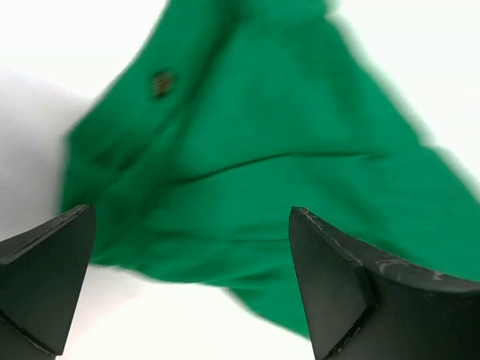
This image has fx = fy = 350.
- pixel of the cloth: (280, 180)
